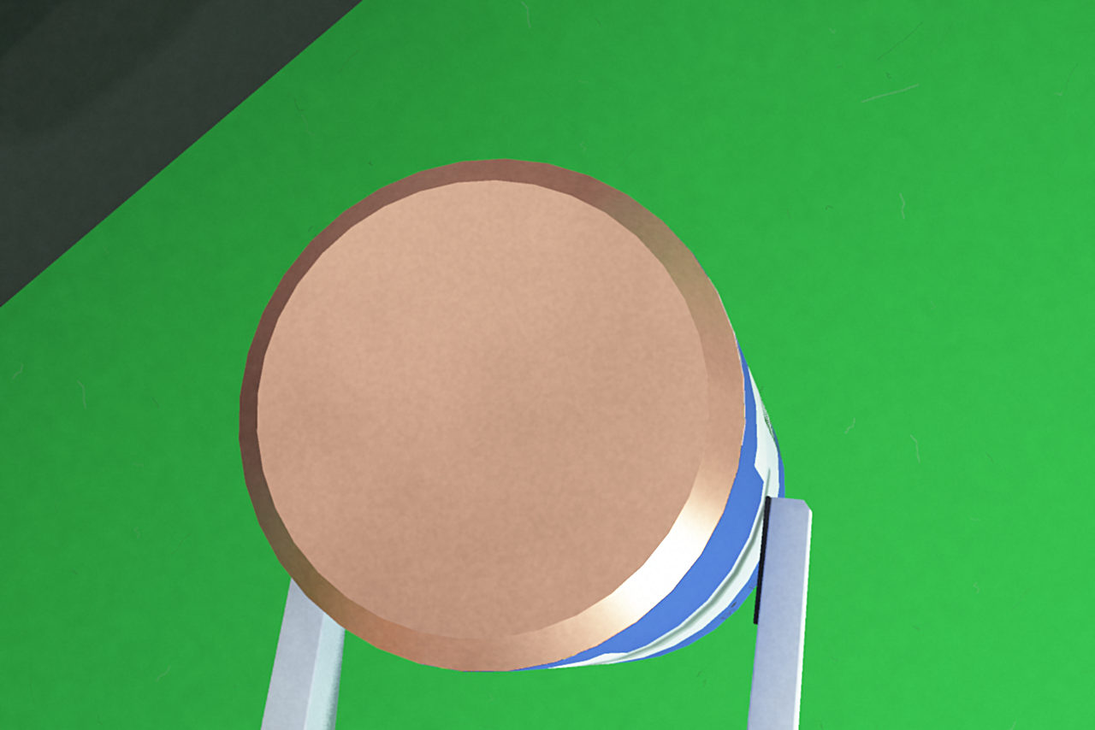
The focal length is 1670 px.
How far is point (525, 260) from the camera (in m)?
0.211
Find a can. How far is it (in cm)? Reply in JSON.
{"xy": [507, 426], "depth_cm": 20.8}
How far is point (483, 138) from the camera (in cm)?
51.0
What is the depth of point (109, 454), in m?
0.501
